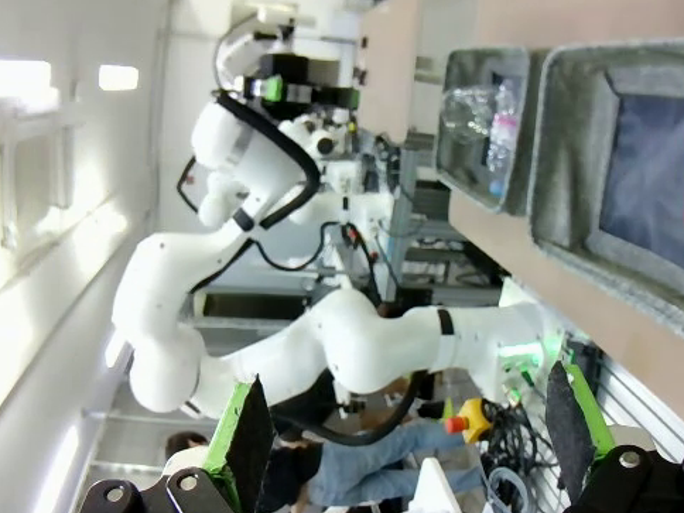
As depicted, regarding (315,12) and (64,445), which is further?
(315,12)

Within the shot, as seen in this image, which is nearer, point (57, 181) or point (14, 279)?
point (14, 279)

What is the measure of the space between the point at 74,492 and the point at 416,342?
3.157 m

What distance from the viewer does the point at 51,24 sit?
2584 mm

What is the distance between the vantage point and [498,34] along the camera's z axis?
0.803 meters

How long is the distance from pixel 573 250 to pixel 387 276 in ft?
5.023

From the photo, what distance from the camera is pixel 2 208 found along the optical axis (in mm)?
2232

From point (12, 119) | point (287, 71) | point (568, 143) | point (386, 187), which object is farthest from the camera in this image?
point (12, 119)

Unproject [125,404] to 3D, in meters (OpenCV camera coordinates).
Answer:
(-1.723, 1.166, 3.741)

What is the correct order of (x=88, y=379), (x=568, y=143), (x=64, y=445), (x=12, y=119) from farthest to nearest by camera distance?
(x=88, y=379), (x=64, y=445), (x=12, y=119), (x=568, y=143)

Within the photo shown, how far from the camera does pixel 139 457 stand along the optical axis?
336.1 centimetres

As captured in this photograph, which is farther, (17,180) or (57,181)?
(57,181)

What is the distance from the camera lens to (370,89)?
232.5 centimetres

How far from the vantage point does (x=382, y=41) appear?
220.3 cm

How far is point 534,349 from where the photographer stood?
86.9 centimetres

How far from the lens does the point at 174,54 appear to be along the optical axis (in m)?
5.337

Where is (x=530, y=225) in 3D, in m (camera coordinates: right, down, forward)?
(0.205, -0.034, 0.539)

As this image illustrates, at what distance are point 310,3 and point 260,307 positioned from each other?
346.7 centimetres

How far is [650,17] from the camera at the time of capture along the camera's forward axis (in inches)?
17.06

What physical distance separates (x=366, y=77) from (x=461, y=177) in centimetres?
171.7

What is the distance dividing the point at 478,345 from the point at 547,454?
9.34 inches

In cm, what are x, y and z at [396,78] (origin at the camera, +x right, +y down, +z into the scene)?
(21.0, -70.6, 196.6)

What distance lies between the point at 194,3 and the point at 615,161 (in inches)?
233.07
